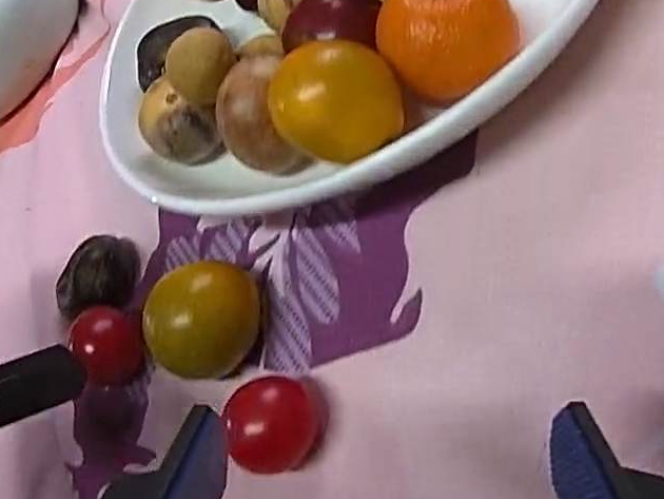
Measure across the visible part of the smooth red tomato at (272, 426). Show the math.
Physical size ≈ 2.9 cm
Edges: (264, 377), (280, 471)
Size in pixels = √((280 - 264)² + (471 - 377)²) = 95 px
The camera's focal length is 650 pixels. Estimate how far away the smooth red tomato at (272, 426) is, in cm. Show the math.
Distance from the camera = focal length × physical size / size in pixels = 650 × 2.9 / 95 = 19.8 cm
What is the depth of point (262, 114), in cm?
20.5
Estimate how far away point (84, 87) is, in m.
0.36
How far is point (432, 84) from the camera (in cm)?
19.2
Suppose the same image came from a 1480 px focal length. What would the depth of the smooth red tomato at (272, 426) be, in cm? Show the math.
Distance from the camera = focal length × physical size / size in pixels = 1480 × 2.9 / 95 = 45.2 cm
